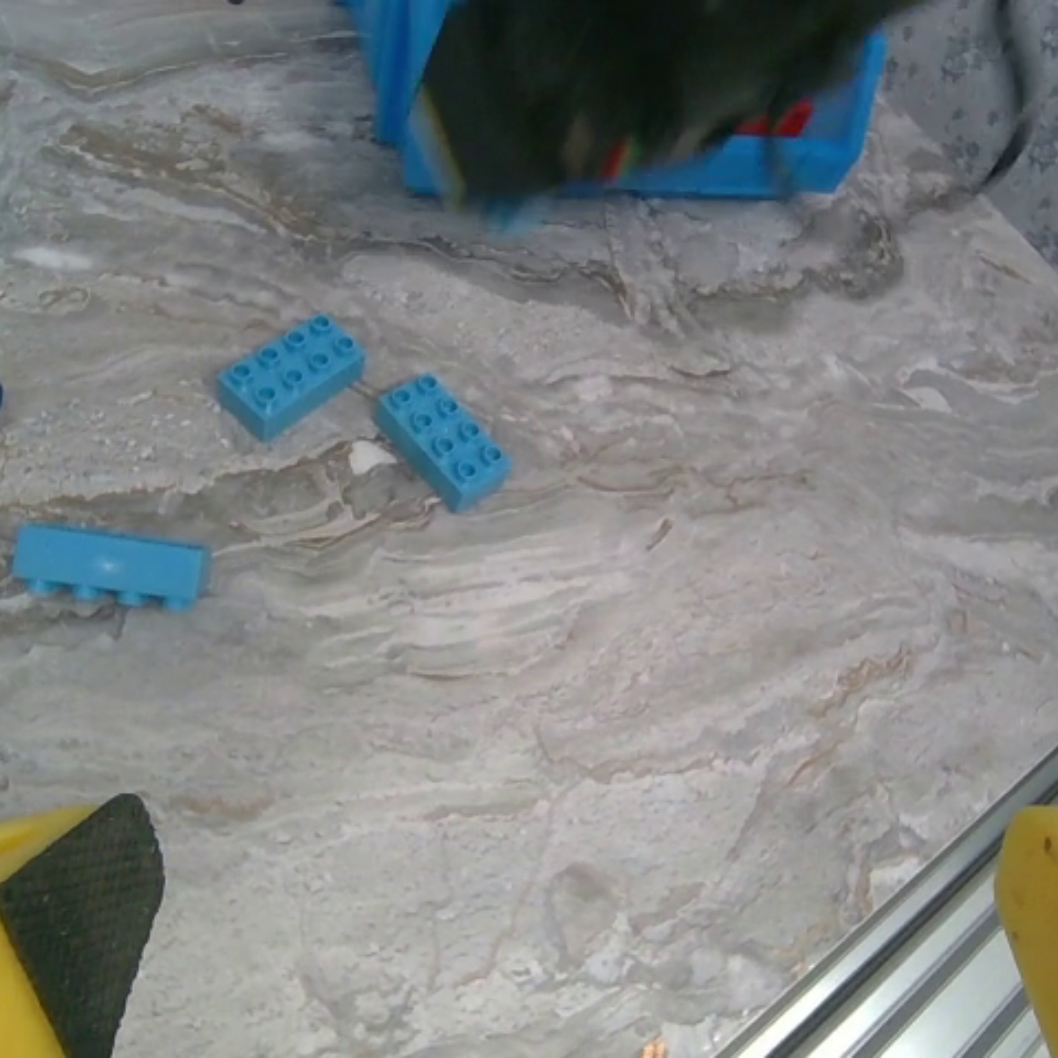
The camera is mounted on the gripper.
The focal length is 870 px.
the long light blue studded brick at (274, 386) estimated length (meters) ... 0.065
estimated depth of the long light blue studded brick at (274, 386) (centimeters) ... 39.0
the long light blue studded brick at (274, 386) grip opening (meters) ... 0.036
